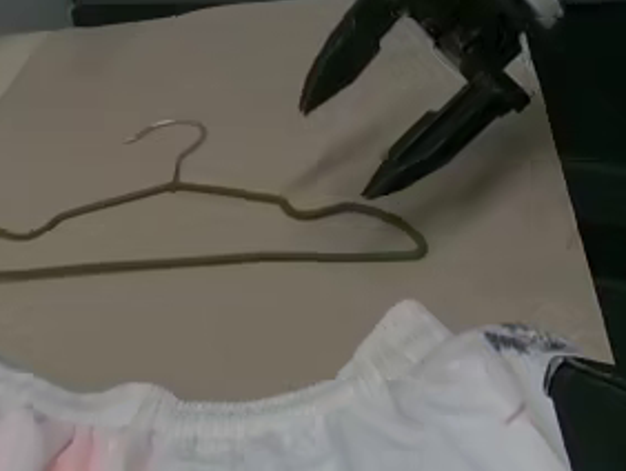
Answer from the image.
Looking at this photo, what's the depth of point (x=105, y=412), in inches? ~13.2 in
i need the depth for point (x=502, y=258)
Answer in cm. ~42.3 cm
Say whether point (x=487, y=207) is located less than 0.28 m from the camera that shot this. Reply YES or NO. NO
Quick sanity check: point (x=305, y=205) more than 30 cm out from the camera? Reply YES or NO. YES
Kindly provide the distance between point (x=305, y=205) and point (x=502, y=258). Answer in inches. ~4.4 in
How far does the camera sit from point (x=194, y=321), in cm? ~40.4 cm
